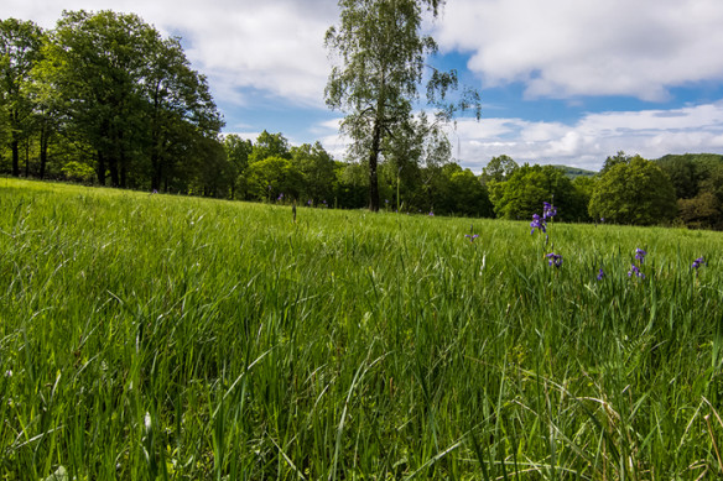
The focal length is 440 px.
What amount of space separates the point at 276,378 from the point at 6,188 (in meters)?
8.77

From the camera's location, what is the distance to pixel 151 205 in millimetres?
7842

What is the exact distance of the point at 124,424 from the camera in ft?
4.94

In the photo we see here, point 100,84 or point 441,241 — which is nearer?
point 441,241

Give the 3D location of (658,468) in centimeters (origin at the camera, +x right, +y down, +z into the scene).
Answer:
(76, 57, 108)

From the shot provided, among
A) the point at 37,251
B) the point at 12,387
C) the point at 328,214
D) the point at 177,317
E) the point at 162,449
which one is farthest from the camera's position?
the point at 328,214

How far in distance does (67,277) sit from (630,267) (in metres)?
3.36

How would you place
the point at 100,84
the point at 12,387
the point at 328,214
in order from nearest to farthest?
the point at 12,387, the point at 328,214, the point at 100,84

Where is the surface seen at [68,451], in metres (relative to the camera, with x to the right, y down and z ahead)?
(-0.72, 0.52, 1.38)

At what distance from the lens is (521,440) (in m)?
1.28

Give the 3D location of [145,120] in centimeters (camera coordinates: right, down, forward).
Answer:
(-1764, -1068, 4049)

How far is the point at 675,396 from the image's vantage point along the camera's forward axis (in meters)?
1.38

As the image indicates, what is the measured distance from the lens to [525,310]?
8.11 ft

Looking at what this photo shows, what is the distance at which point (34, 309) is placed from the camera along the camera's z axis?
7.45ft

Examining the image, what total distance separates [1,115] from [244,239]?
52.0 metres

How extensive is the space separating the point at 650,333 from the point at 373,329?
50.5 inches

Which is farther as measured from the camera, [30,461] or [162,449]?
[30,461]

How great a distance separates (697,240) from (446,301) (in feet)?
27.4

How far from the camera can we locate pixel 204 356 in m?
2.03

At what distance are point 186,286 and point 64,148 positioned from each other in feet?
178

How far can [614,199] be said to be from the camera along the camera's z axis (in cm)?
5844

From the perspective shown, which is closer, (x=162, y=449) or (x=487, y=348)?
(x=162, y=449)

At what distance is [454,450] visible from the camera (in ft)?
4.30
